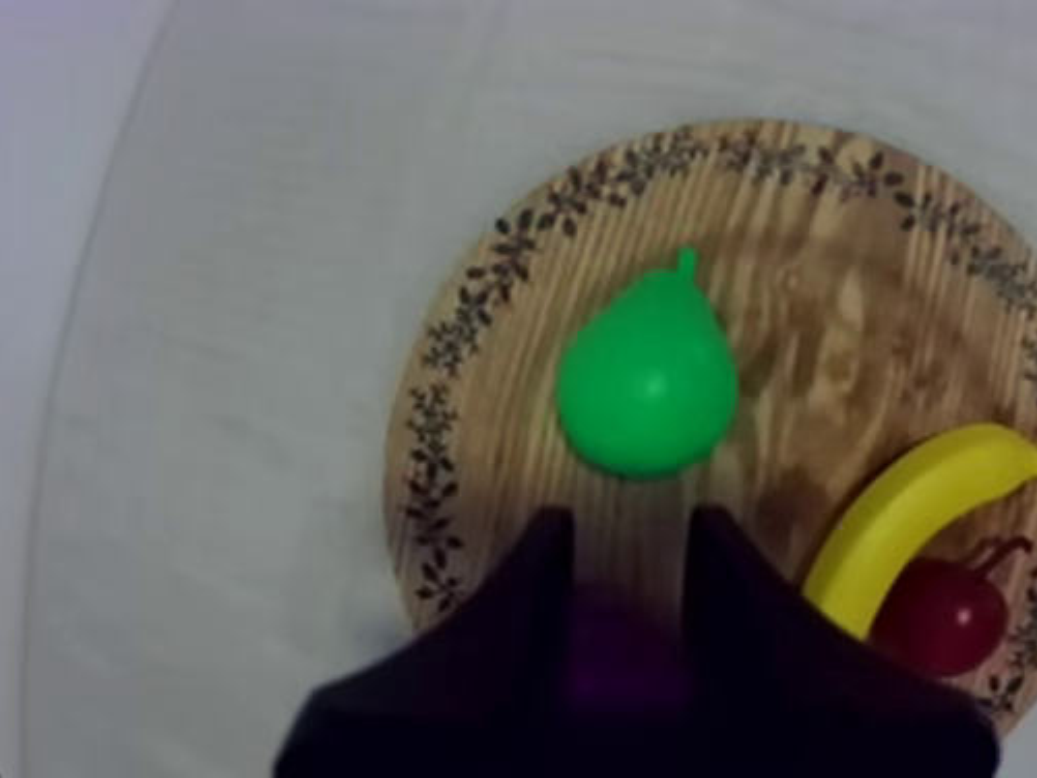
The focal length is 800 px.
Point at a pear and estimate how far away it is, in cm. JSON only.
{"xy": [646, 371], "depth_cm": 29.0}
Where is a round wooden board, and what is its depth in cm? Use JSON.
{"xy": [889, 301], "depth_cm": 33.9}
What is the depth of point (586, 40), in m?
0.366
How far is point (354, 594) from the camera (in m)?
0.367
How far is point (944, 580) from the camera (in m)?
0.297
